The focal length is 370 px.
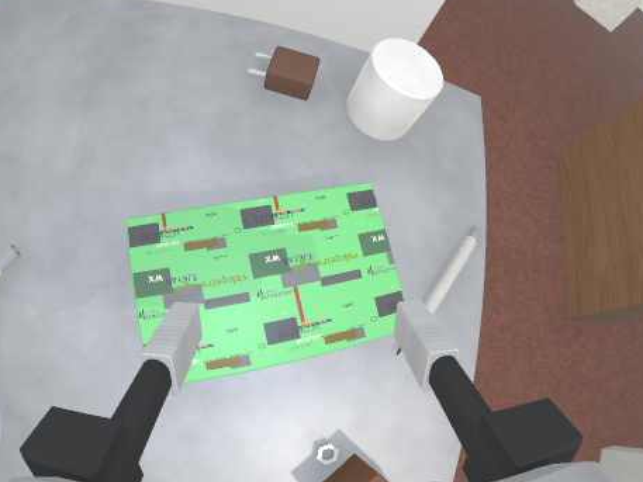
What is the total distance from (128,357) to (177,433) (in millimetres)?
56

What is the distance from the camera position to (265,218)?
202 millimetres

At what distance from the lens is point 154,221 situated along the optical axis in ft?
0.61

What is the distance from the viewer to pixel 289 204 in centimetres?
20.8

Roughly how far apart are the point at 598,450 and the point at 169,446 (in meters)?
1.66

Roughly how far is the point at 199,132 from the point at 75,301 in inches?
5.78

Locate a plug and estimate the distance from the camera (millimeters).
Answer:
(289, 72), 251 millimeters

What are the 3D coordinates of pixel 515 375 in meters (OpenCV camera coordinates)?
(0.620, 0.438, 1.012)

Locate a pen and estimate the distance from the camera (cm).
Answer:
[452, 271], 25.8 cm

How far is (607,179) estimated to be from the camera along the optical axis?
40.21 inches

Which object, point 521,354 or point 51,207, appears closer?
point 51,207

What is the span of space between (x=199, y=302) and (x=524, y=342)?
1.17 metres

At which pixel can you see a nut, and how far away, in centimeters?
(327,458), 20.9 centimeters

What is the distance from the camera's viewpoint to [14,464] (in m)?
0.15

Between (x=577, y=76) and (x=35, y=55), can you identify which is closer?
(x=35, y=55)

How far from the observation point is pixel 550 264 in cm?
115.8

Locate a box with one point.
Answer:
(269, 277)

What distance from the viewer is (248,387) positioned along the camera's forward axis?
213 millimetres

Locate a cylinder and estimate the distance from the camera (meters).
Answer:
[393,89], 0.225 meters

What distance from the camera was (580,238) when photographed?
3.673 feet

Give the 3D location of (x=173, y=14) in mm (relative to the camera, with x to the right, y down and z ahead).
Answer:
(-133, -204, 269)
